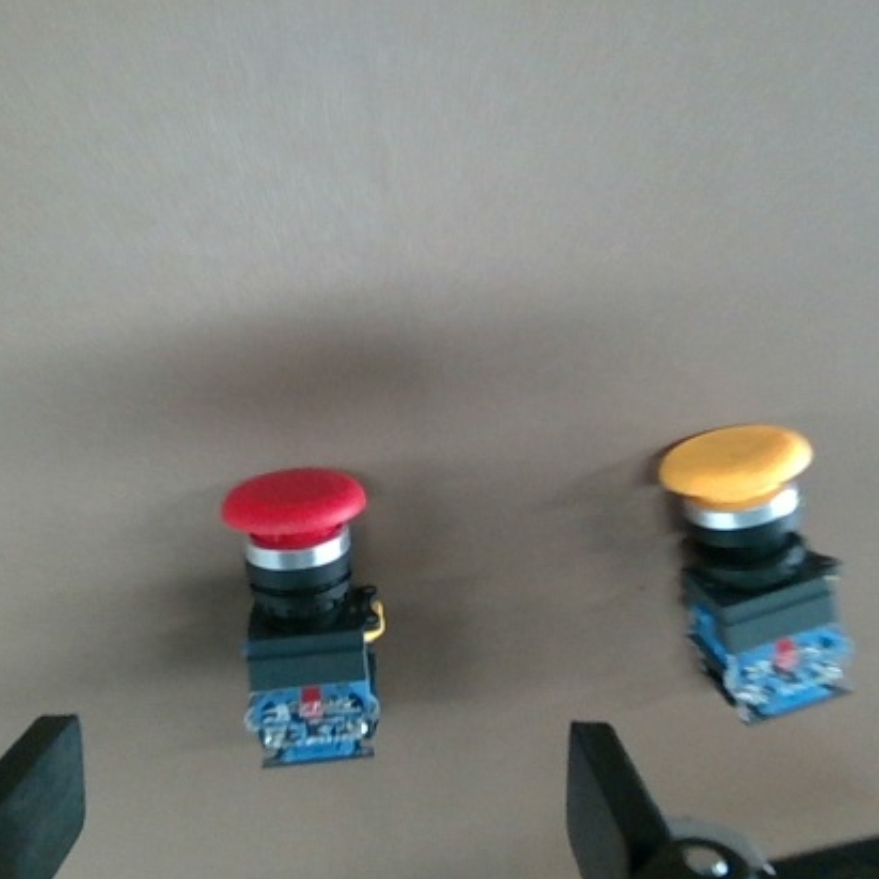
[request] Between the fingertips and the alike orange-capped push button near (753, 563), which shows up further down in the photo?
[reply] In the photo, the fingertips appear further down.
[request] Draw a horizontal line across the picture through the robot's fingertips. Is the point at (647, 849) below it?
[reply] Yes.
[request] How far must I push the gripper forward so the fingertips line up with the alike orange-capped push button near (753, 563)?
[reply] 7cm.
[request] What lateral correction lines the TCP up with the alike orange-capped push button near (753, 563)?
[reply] 11cm right, roughly.
